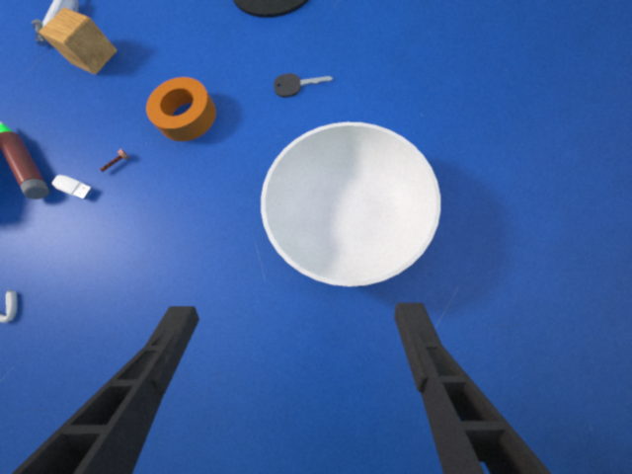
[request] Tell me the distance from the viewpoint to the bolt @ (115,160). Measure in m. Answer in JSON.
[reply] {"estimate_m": 0.260}
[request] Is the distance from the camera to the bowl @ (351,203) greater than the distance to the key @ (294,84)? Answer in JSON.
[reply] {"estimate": false}
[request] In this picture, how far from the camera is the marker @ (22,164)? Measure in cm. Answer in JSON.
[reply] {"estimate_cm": 25.5}
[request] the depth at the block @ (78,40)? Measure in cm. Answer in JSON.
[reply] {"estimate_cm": 27.6}
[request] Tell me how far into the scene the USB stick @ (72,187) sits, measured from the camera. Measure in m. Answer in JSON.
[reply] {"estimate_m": 0.253}
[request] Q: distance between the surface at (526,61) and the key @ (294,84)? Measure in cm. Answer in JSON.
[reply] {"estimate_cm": 22.1}
